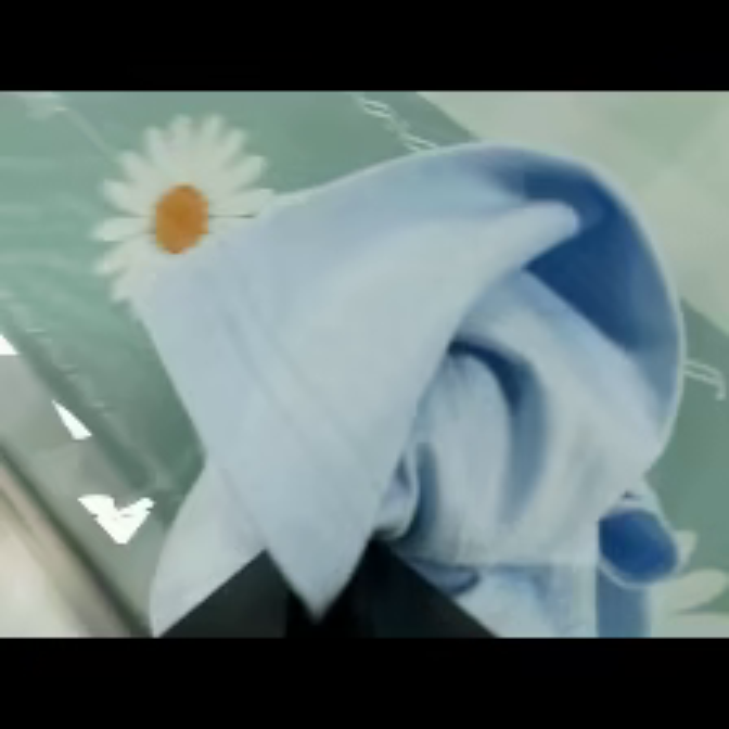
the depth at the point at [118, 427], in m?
0.44 m or so.
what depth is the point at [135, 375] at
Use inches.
Close to 17 in.
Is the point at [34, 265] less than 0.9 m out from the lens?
yes
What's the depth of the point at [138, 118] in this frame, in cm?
Roughly 44 cm from the viewpoint.
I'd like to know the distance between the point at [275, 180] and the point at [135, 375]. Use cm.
It comes to 14 cm.
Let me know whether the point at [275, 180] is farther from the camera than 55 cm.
no
